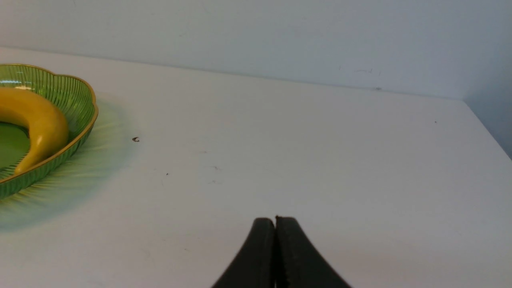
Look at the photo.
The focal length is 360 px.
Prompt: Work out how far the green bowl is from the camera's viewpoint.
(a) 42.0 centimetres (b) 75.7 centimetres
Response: (a) 42.0 centimetres

